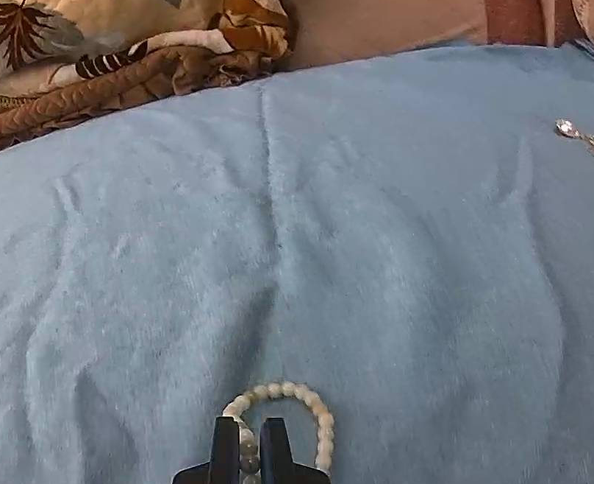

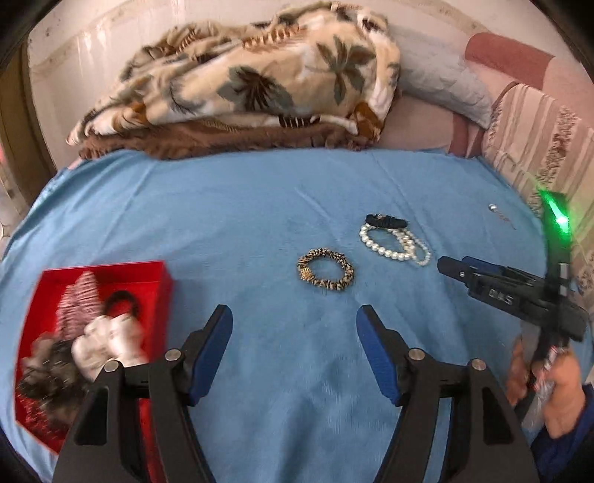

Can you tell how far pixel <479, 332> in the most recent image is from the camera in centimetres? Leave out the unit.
18.9

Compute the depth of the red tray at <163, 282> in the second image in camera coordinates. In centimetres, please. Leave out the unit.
20.2

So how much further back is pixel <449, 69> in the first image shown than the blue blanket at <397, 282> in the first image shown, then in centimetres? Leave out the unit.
21.7

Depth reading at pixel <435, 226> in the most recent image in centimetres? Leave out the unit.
30.4

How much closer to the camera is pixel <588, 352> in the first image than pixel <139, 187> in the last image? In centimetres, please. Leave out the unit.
19.2

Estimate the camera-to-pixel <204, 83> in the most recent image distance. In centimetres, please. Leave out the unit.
33.1

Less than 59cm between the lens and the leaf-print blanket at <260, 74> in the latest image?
yes

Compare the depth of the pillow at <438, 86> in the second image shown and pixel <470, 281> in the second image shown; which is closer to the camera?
pixel <470, 281> in the second image shown

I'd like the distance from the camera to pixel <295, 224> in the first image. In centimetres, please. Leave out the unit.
25.7

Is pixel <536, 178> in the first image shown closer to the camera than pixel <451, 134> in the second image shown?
yes

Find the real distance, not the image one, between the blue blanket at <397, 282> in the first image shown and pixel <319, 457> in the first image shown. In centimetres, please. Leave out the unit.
9.4

